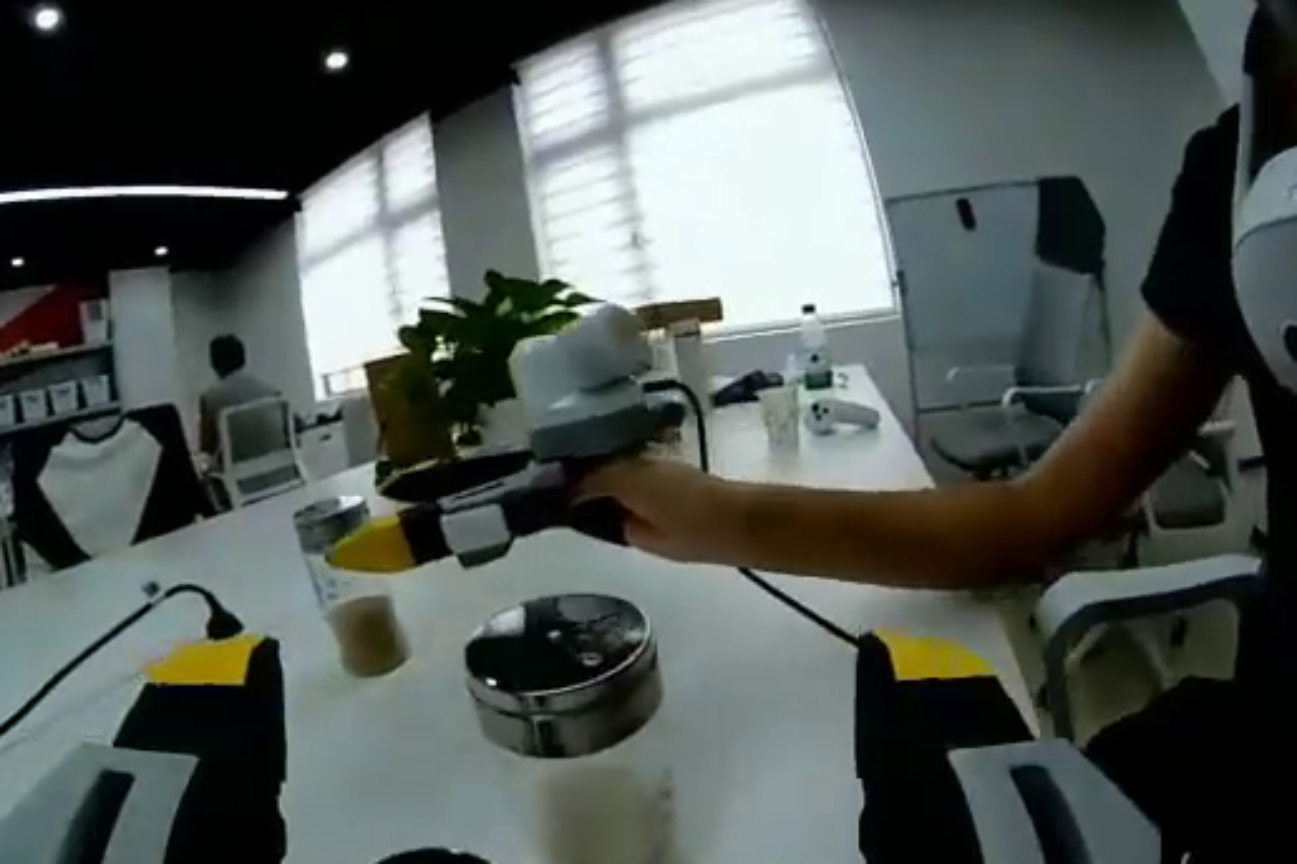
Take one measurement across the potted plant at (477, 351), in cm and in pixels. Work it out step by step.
True size ≈ 28.6 cm
Opposite edges: (447, 416), (513, 277)
Apparent size = sqrt((513 - 447)^2 + (416 - 277)^2) = 154 px
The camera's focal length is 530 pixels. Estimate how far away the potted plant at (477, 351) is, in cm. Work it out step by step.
Distance from the camera = focal length * true size / apparent size = 530 * 28.6 / 154 = 98.4 cm
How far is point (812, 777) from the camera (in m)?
0.177
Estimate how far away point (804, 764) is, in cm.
18.6
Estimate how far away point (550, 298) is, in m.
0.976
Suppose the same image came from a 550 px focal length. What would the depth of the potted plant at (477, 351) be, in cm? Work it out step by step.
Distance from the camera = focal length * true size / apparent size = 550 * 28.6 / 154 = 102.1 cm
